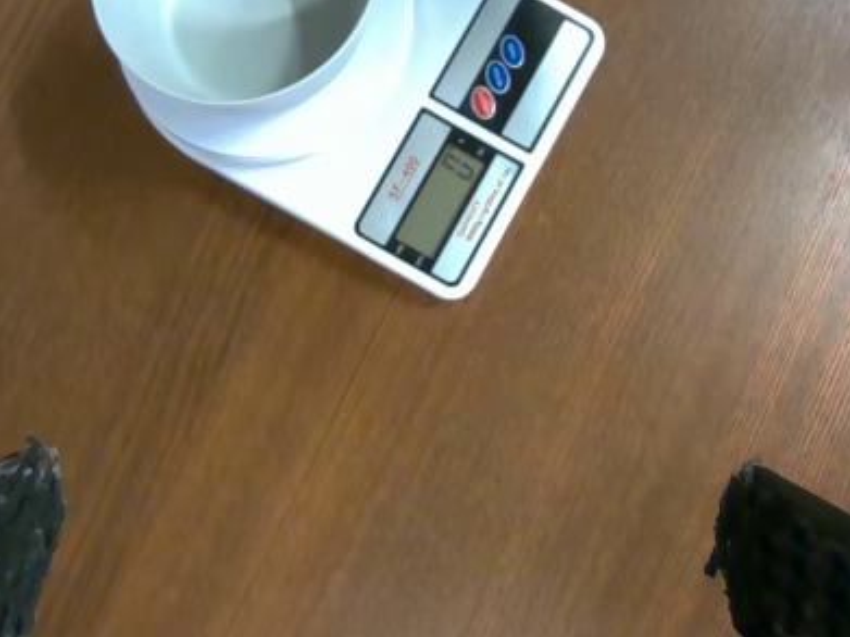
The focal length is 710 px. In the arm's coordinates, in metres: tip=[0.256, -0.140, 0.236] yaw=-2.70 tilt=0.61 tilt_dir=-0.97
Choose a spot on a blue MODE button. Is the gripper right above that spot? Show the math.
Blue MODE button: pixel (514, 51)
Where the gripper would land: (455, 397)
Gap right in the picture ≈ 0.029 m
Gap up in the picture ≈ 0.163 m
Picture right, in the arm's axes = (cos(yaw), sin(yaw)) = (cos(-2.70), sin(-2.70)) = (-0.904, -0.427)
Picture up, in the arm's axes = (-sin(yaw), cos(yaw)) = (0.427, -0.904)
Move = gap right × picture right + gap up × picture up = 0.029 × (-0.904, -0.427) + 0.163 × (0.427, -0.904) = (0.043, -0.160) m
New position = tip + move = (0.256, -0.140) + (0.043, -0.160) = (0.299, -0.300) m
Distance to move = √(0.043² + (-0.160)²) = 0.166 m
Lined up (within 0.02 m)? 0.166 ≥ 0.02, so no
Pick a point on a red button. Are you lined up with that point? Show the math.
Red button: pixel (483, 103)
Where the gripper would land: (455, 397)
Gap right in the picture ≈ 0.014 m
Gap up in the picture ≈ 0.138 m
Picture right, in the arm's axes = (cos(yaw), sin(yaw)) = (cos(-2.70), sin(-2.70)) = (-0.904, -0.427)
Picture up, in the arm's axes = (-sin(yaw), cos(yaw)) = (0.427, -0.904)
Move = gap right × picture right + gap up × picture up = 0.014 × (-0.904, -0.427) + 0.138 × (0.427, -0.904) = (0.046, -0.131) m
New position = tip + move = (0.256, -0.140) + (0.046, -0.131) = (0.302, -0.271) m
Distance to move = √(0.046² + (-0.131)²) = 0.139 m
Lined up (within 0.02 m)? 0.139 ≥ 0.02, so no
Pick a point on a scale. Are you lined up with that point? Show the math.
Scale: pixel (396, 161)
Where the gripper would land: (455, 397)
Gap right in the picture ≈ -0.027 m
Gap up in the picture ≈ 0.109 m
Picture right, in the arm's axes = (cos(yaw), sin(yaw)) = (cos(-2.70), sin(-2.70)) = (-0.904, -0.427)
Picture up, in the arm's axes = (-sin(yaw), cos(yaw)) = (0.427, -0.904)
Move = gap right × picture right + gap up × picture up = -0.027 × (-0.904, -0.427) + 0.109 × (0.427, -0.904) = (0.071, -0.087) m
New position = tip + move = (0.256, -0.140) + (0.071, -0.087) = (0.327, -0.227) m
Distance to move = √(0.071² + (-0.087)²) = 0.112 m
Lined up (within 0.02 m)? 0.112 ≥ 0.02, so no
